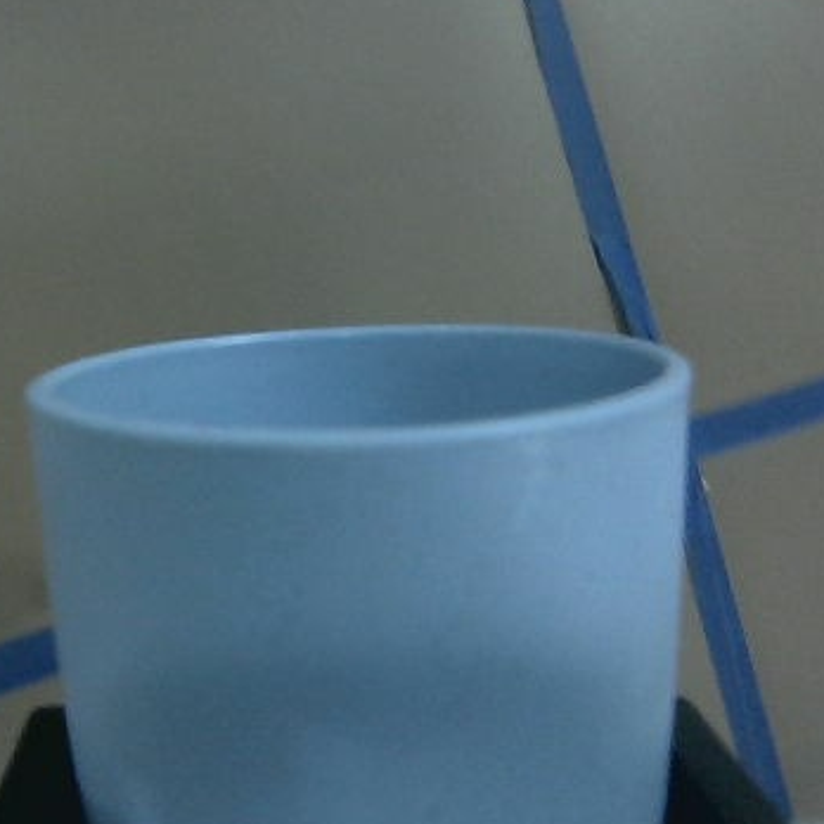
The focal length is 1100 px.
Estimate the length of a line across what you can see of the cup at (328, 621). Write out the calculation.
Real size ≈ 8.1 cm
Opposite edges: (55, 621), (680, 621)
Size in pixels = 680 − 55 = 625 px
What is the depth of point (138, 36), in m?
0.242
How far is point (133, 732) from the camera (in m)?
0.125
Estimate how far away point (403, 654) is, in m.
0.113
